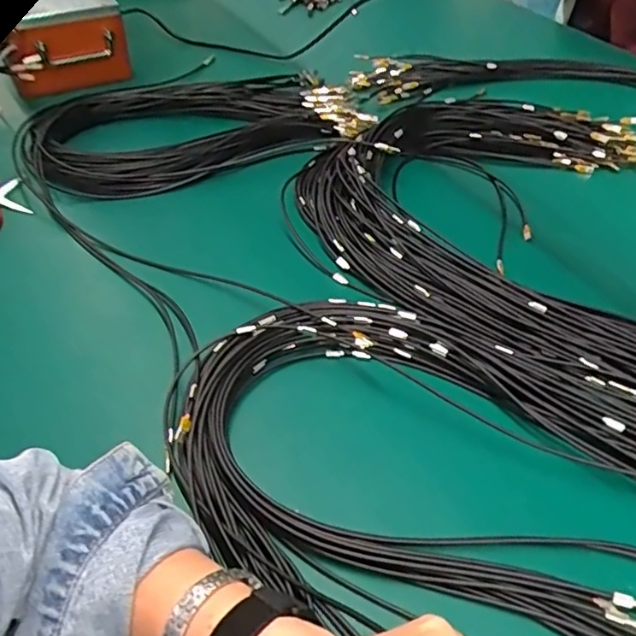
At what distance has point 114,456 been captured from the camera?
1.233 feet

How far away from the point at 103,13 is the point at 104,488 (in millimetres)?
811

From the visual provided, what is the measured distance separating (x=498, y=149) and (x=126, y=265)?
0.546 m

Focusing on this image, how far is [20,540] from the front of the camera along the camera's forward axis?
32.0cm

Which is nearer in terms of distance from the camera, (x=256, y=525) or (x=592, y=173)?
(x=256, y=525)

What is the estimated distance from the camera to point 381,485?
1.674 ft

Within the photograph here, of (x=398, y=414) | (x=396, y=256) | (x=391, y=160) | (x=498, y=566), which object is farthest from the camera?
(x=391, y=160)

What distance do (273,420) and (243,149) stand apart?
43.7 cm

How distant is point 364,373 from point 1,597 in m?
0.337

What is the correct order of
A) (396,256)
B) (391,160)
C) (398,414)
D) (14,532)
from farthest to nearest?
(391,160) → (396,256) → (398,414) → (14,532)

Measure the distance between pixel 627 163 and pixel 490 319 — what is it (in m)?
0.431

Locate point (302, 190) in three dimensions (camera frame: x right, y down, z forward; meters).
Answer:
(-0.020, -0.159, 0.736)

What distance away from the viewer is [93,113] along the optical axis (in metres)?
0.885

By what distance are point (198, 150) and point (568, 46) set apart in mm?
908

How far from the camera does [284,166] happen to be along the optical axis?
0.805 meters

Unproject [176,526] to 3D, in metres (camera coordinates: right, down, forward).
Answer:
(-0.083, 0.121, 0.345)

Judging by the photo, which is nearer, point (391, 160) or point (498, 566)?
point (498, 566)

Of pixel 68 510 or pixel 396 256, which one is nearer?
pixel 68 510

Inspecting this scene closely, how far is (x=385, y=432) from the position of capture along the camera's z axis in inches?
20.83

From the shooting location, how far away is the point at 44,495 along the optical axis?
0.344 m

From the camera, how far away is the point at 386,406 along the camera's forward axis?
0.538 meters

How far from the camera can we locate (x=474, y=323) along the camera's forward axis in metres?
0.584

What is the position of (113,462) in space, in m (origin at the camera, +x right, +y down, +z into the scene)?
(-0.129, 0.091, 0.373)
